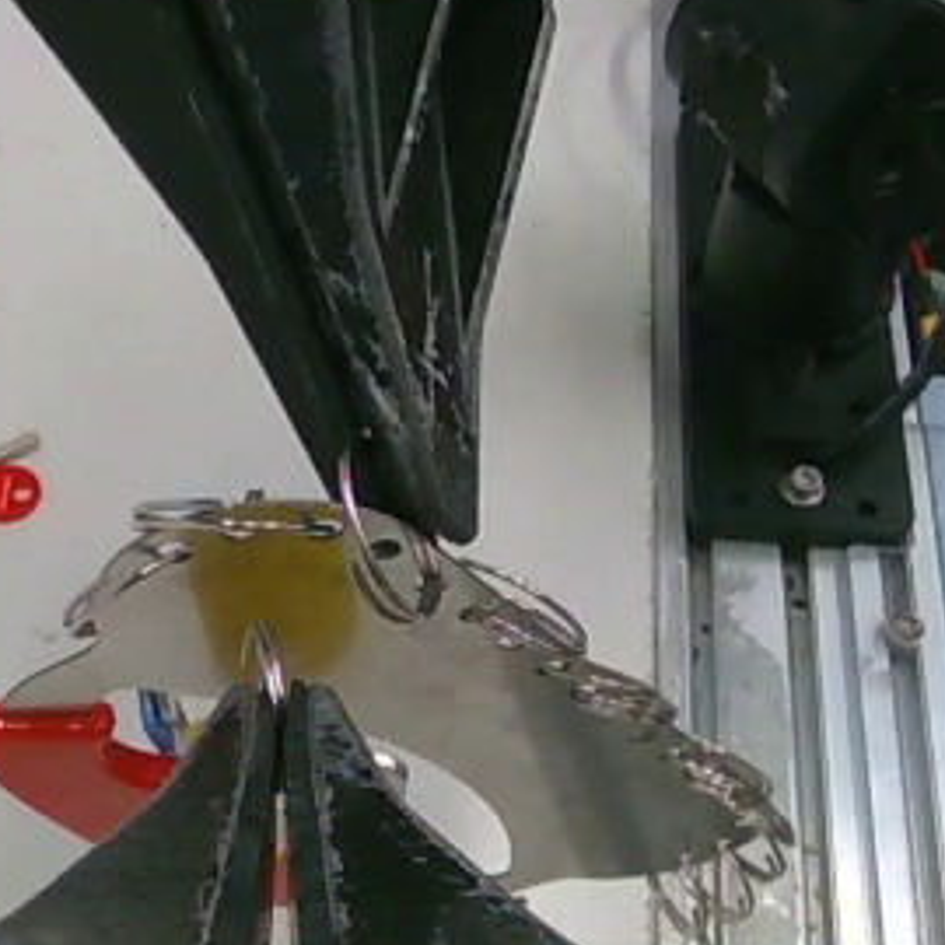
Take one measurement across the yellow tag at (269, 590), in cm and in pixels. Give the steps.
Physical span ~ 2.0 cm
Edge pixels: (194, 594), (355, 586)
Span in pixels = sqrt((355 - 194)**2 + (594 - 586)**2) = 161 px
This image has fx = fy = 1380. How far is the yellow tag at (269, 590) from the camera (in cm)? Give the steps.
Depth = focal length * physical span / span in pixels = 1380 * 2.0 / 161 = 17.1 cm
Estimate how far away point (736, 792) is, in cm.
20.4
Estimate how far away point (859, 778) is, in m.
0.395
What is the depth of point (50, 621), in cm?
43.4
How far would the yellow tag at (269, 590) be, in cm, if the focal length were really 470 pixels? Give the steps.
Depth = focal length * physical span / span in pixels = 470 * 2.0 / 161 = 5.8 cm
